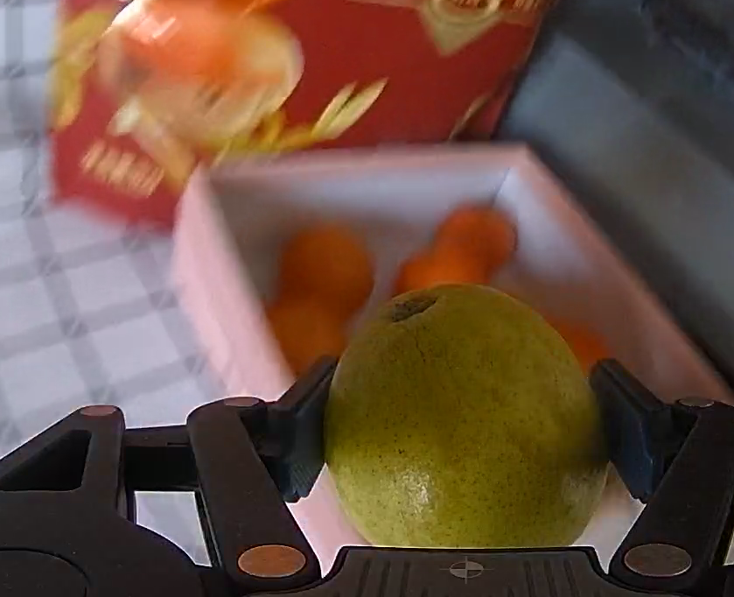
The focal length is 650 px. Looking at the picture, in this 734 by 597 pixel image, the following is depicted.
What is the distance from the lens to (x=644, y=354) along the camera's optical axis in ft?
1.02

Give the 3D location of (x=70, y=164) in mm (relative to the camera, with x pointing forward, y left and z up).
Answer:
(296, 148, 61)

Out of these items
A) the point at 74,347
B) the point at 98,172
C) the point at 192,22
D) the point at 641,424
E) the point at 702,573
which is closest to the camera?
the point at 702,573

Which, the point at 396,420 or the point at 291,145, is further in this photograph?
the point at 291,145

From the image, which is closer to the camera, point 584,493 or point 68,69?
point 584,493

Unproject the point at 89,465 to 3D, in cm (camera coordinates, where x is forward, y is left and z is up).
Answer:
(8.1, 3.8, -2.3)

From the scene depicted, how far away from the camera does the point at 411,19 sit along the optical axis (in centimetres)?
26.8

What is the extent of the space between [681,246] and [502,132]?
0.14m

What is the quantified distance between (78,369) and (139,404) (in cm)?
3.2

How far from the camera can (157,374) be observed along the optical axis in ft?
0.91

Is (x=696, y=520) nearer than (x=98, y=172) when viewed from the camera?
Yes

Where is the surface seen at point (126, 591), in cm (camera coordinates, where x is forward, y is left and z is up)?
(6.0, 2.6, -3.1)

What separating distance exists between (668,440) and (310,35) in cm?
22.0

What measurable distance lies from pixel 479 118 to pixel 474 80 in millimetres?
36

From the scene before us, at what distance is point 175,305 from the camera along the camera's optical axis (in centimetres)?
30.4

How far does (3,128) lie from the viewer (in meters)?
0.28

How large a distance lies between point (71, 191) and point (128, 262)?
0.05 metres

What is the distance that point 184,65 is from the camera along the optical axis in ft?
0.83

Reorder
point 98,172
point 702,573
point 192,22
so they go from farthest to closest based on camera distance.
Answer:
point 98,172, point 192,22, point 702,573

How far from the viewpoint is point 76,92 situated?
267 millimetres

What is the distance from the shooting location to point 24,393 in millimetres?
250

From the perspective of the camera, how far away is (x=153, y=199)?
30.6cm

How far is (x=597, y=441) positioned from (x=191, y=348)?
0.22 metres
